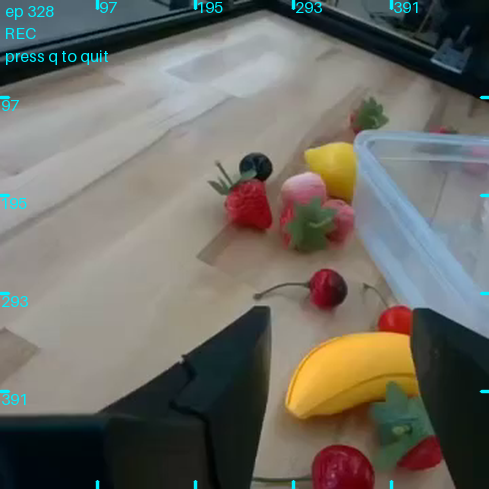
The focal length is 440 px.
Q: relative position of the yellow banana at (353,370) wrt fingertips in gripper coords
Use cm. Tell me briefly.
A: Estimate: 1.3 centimeters right, 6.6 centimeters down and 7.4 centimeters forward.
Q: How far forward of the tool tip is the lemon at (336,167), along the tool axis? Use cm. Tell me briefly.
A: Estimated 23.9 centimeters.
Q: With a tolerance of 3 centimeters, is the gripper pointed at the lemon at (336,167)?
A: Yes
